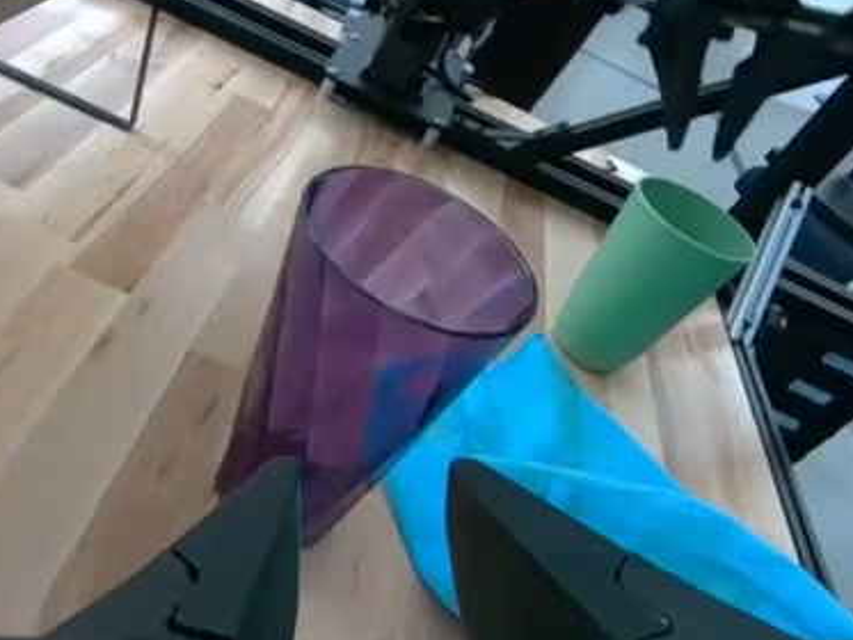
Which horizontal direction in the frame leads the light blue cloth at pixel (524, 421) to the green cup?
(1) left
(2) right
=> (2)
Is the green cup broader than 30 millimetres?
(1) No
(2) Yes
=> (2)
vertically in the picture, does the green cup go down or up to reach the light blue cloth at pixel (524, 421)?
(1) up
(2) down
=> (2)
